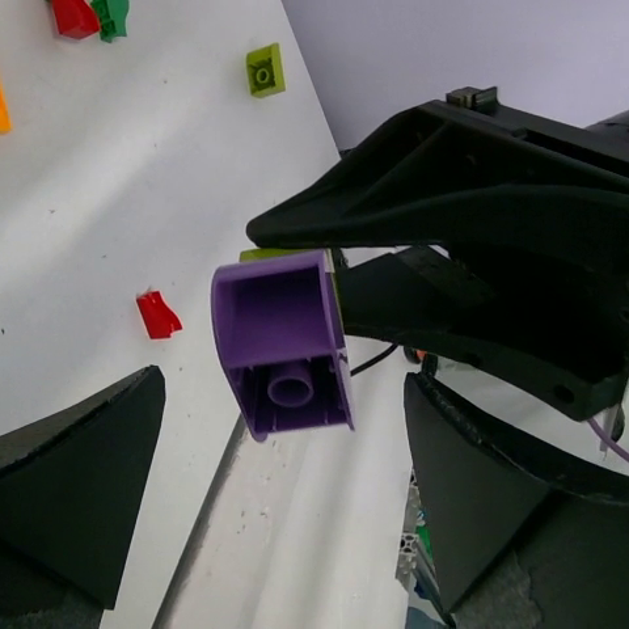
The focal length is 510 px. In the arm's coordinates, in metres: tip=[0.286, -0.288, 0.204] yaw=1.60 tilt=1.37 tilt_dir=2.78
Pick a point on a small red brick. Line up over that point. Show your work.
Small red brick: at (157, 316)
Where the gripper would land: (282, 378)
Offset right in the image ≈ 0.133 m (as if seen from straight overhead; perspective puts the point's pixel left of the landing spot)
Offset up in the image ≈ 0.072 m
Image right, in the arm's axes = (cos(yaw), sin(yaw)) = (cos(1.60), sin(1.60)) = (-0.029, 1.000)
Image up, in the arm's axes = (-sin(yaw), cos(yaw)) = (-1.000, -0.029)
Move = offset right × image right + offset up × image up = 0.133 × (-0.029, 1.000) + 0.072 × (-1.000, -0.029) = (-0.076, 0.131) m
Target = tip + move = (0.286, -0.288) + (-0.076, 0.131) = (0.210, -0.157) m
Distance to move = √((-0.076)² + 0.131²) = 0.151 m
Lined up already (within 0.02 m)? 0.151 ≥ 0.02, so no
